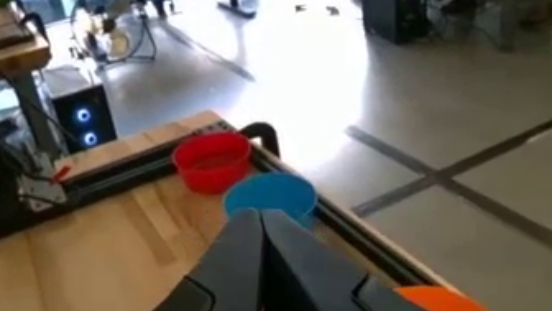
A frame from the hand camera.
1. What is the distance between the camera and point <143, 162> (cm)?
about 86.3 cm
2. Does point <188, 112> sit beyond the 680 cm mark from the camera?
nope
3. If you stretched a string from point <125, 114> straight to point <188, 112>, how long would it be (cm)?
about 41.7 cm
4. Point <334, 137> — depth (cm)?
about 272.1 cm
